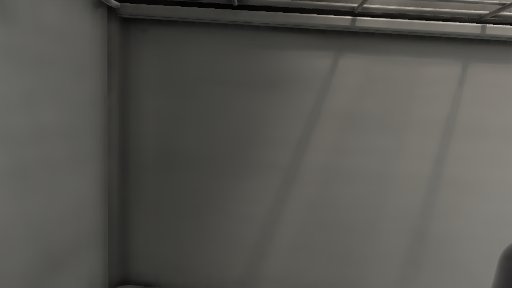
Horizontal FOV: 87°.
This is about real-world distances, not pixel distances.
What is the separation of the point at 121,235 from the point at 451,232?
14.38 inches

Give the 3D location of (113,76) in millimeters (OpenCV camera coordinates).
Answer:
(-148, -70, 279)

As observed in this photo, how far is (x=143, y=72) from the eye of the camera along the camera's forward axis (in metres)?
0.284

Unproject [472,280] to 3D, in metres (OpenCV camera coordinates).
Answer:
(0.239, 0.151, 0.297)

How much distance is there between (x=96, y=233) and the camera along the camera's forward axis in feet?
0.913

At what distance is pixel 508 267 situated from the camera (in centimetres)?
10.8

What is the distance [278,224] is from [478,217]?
0.213m

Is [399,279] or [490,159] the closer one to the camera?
[490,159]

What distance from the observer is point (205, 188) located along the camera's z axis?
29.8 centimetres

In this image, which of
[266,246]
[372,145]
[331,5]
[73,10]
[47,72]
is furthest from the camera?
[266,246]

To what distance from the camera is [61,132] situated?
0.220 m

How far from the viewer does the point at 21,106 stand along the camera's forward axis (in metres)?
0.183

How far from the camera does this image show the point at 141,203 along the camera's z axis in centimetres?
30.3

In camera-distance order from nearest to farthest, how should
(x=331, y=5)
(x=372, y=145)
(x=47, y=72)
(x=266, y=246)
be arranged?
(x=47, y=72) → (x=331, y=5) → (x=372, y=145) → (x=266, y=246)

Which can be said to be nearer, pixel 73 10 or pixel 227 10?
pixel 73 10

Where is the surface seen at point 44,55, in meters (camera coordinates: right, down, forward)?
(-0.156, -0.065, 0.198)

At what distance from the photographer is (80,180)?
24.8 centimetres

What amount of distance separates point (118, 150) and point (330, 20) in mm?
256

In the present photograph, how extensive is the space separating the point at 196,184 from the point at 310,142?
13.2 cm

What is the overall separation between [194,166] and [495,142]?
12.38 inches

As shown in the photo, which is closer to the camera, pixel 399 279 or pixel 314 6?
pixel 314 6

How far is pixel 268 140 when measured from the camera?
0.287 metres

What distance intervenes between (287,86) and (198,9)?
0.115m
